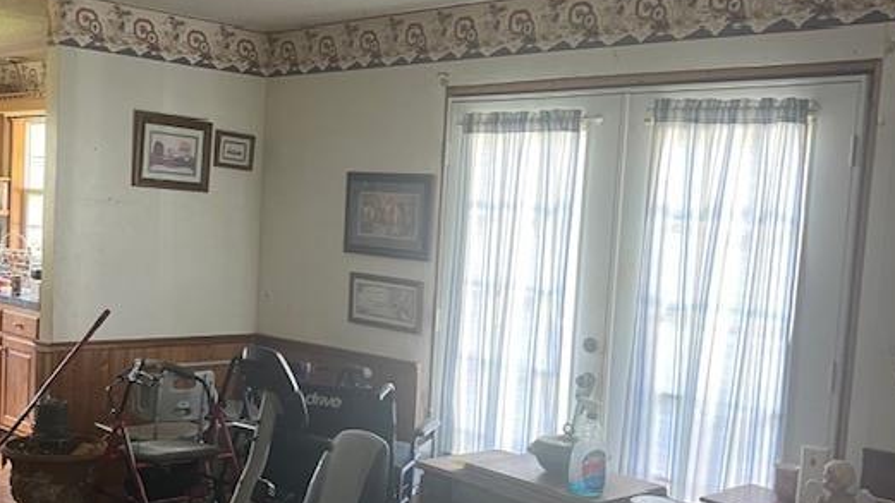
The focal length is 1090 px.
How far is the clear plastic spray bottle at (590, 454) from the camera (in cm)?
378.5
